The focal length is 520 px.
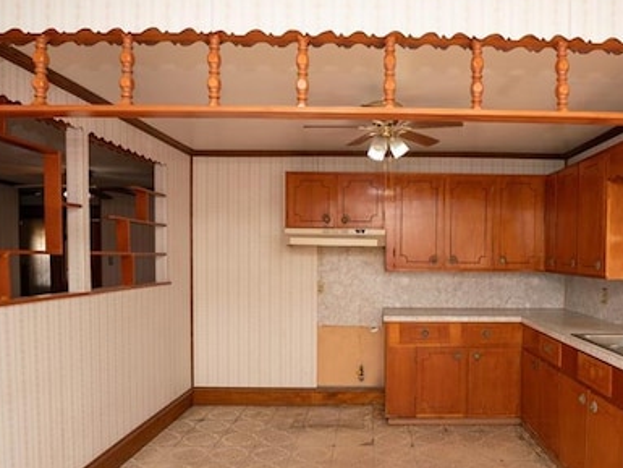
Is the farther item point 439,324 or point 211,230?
point 211,230

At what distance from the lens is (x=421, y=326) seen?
4333 millimetres

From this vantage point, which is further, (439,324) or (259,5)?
(439,324)

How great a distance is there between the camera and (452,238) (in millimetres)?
4643

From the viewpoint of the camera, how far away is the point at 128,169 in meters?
6.38

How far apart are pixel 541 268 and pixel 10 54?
412 cm

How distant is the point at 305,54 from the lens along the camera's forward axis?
6.13ft

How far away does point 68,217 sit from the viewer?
11.4 ft

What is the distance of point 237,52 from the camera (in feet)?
9.11

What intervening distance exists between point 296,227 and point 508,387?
2357mm

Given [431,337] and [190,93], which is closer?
[190,93]

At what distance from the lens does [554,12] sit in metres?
1.85

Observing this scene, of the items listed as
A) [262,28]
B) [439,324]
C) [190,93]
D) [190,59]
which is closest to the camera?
[262,28]

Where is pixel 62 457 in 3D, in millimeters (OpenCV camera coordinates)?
(-1387, 1273, 3084)

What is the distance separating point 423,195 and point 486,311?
1.22 metres

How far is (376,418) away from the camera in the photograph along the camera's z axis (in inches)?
178

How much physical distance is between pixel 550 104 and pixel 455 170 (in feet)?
6.03

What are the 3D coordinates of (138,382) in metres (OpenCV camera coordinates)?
(-1.28, 1.13, 4.07)

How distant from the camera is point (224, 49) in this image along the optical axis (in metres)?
2.74

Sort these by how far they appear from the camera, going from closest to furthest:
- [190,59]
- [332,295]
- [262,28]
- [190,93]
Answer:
1. [262,28]
2. [190,59]
3. [190,93]
4. [332,295]

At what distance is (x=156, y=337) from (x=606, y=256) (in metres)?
3.56

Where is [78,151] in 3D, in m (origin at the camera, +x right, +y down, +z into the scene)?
(-1.40, -0.49, 3.49)

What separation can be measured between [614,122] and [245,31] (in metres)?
1.38
